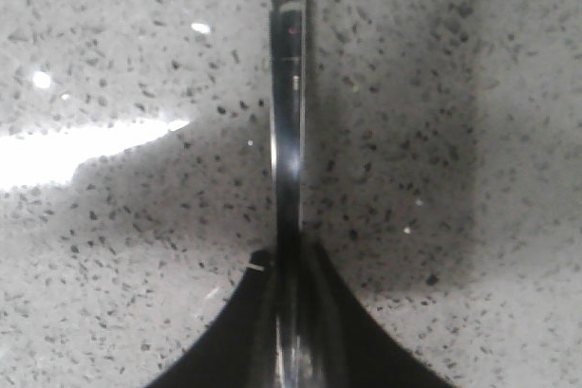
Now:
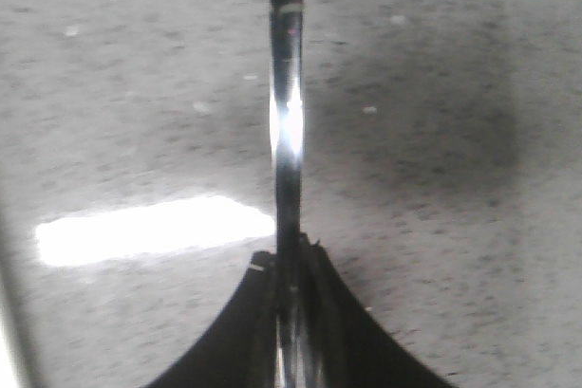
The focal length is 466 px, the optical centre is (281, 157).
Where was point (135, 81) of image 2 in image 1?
out of view
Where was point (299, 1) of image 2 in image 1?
moved
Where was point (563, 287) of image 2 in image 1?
[517, 384]
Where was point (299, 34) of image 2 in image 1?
moved
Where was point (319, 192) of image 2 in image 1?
[169, 264]
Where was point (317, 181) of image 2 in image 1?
[165, 249]
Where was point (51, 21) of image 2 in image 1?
out of view
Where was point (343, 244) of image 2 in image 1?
hidden
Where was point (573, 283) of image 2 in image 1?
[531, 378]
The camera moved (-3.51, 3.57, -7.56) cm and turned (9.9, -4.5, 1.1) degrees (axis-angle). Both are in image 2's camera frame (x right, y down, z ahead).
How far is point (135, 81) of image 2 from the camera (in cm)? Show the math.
In image 1: out of view, so can't triangulate
Estimated depth ≈ 19.0 cm
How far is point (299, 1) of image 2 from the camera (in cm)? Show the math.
In image 1: it moved, so can't triangulate
Estimated depth ≈ 7.1 cm
